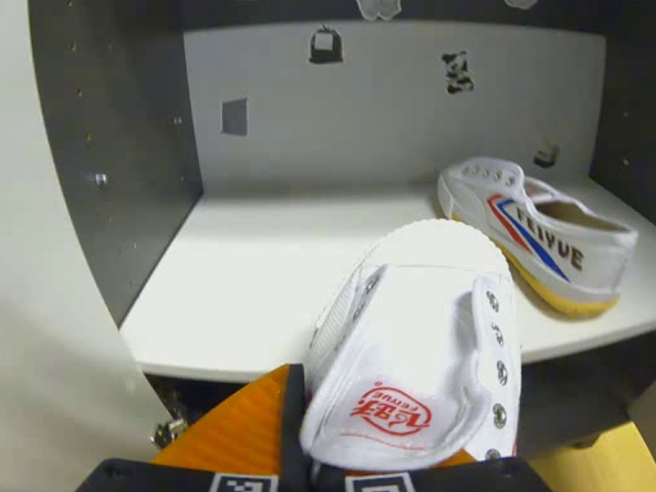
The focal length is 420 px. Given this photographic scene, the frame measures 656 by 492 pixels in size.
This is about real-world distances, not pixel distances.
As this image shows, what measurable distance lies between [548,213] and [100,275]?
318mm

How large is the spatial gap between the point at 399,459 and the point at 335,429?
0.020 meters

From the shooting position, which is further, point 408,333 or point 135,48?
point 135,48

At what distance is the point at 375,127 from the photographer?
0.422 metres

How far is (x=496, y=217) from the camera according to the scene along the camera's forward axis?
31.7cm

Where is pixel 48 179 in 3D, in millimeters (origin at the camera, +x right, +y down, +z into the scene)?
(-125, -28, 151)

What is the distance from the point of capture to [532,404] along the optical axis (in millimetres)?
381

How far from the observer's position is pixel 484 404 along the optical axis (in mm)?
105

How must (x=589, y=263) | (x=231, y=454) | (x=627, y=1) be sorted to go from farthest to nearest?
(x=627, y=1)
(x=589, y=263)
(x=231, y=454)

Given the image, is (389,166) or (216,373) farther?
(389,166)

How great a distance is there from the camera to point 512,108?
0.416 meters

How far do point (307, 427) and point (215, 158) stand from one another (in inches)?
15.19

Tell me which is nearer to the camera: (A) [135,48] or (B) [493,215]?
(A) [135,48]

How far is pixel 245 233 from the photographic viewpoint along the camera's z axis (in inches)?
14.91

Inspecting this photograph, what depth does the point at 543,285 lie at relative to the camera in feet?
0.884

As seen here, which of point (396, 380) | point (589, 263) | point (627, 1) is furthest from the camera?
point (627, 1)

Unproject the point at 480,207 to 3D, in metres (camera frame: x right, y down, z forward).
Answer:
(0.133, -0.034, 0.338)

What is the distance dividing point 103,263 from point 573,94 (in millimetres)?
526

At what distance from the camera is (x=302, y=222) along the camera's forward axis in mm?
397

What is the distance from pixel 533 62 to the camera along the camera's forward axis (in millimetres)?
383

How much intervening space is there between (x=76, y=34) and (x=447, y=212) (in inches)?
14.08

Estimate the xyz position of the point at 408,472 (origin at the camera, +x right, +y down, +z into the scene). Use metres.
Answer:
(0.020, 0.064, 0.085)

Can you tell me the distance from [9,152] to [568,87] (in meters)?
0.534
